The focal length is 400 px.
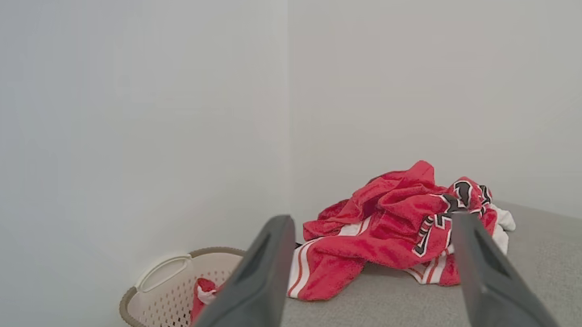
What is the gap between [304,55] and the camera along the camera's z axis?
0.834 m

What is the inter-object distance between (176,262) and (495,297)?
2.610 feet

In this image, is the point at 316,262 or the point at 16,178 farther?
the point at 16,178

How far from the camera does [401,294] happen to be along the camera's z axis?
0.341m

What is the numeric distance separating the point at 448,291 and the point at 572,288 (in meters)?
0.108

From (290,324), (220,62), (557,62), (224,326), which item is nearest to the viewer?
(224,326)

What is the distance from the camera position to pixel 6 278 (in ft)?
1.925

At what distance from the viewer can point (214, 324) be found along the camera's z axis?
0.243 feet

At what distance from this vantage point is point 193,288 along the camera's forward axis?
0.827 meters

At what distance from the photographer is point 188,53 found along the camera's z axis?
27.96 inches

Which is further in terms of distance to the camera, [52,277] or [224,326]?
[52,277]

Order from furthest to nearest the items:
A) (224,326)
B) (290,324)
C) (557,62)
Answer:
(557,62) → (290,324) → (224,326)

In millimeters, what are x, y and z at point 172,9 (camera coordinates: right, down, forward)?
(-181, -242, 667)

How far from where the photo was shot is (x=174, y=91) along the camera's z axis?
71.1 centimetres

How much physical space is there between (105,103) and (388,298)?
49.5 centimetres

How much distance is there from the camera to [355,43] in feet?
2.456

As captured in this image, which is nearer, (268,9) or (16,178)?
(16,178)

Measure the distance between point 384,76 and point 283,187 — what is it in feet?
1.291

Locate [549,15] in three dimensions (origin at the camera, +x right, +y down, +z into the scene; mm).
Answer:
(388, -227, 530)

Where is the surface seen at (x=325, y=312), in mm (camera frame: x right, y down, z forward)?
(30, 129, 345)

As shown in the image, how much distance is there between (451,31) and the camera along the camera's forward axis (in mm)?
629

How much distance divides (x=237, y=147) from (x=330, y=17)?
320 mm

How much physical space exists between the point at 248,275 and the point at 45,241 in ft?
2.047
